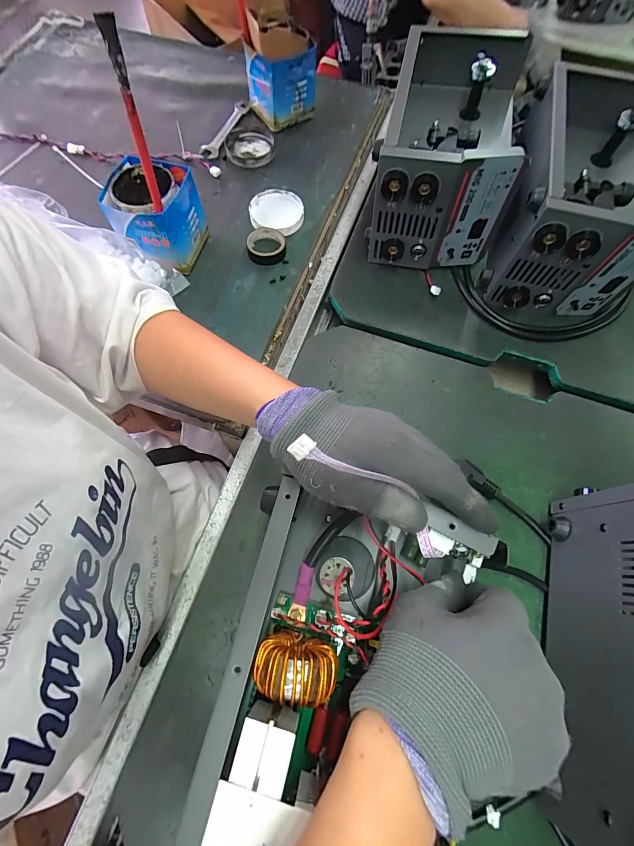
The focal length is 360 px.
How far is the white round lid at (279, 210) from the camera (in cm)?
57.7
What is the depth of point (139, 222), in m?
0.455
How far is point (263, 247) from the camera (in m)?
0.544
